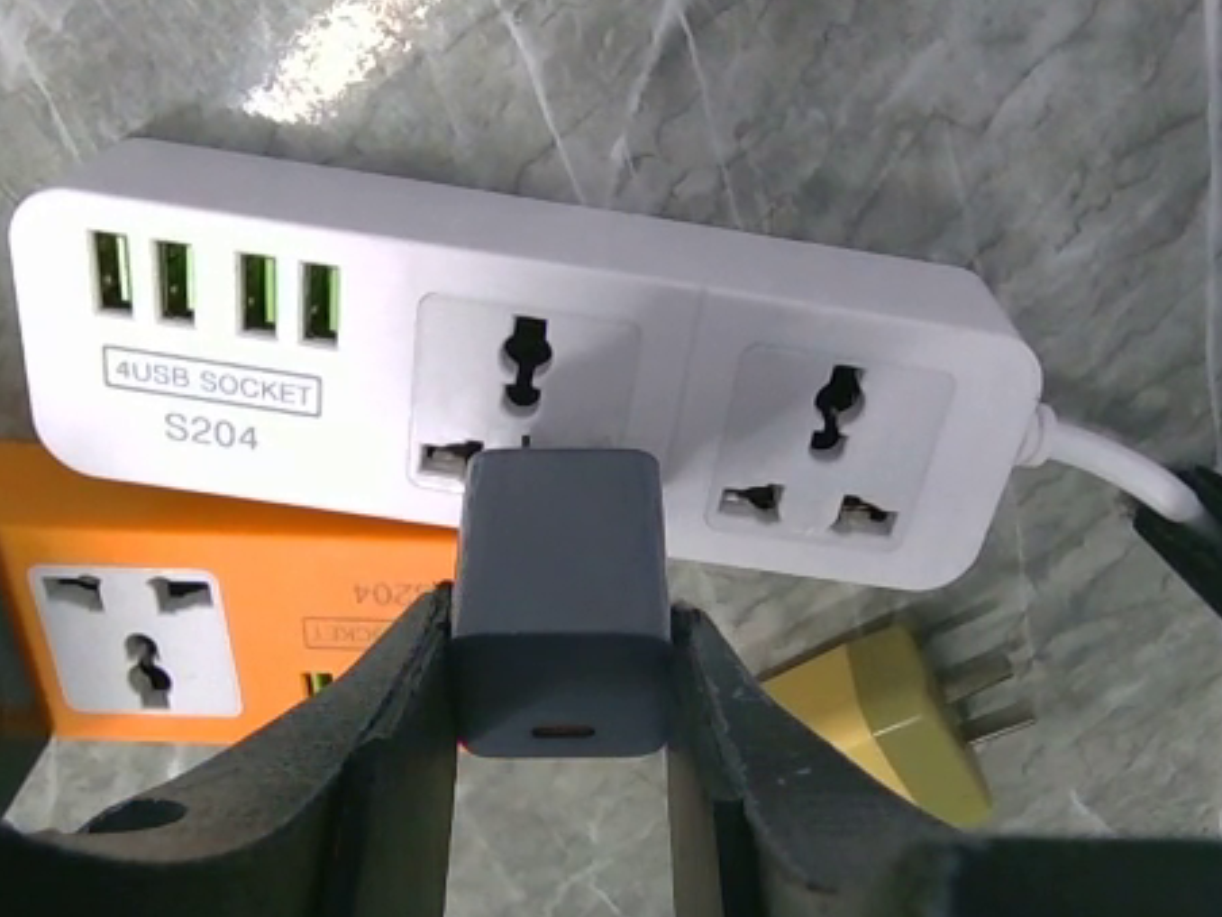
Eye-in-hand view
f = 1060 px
The white power strip located at (x=647, y=290) vs the orange power strip located at (x=163, y=628), which is nearer the lens?
the white power strip

Teleop here, how wide is the grey plug so I can set the jaws?
around 2.7 centimetres

I need the length of the grey plug.
around 4.3 centimetres

How far from the camera would you say the grey plug is?
around 13.2 centimetres

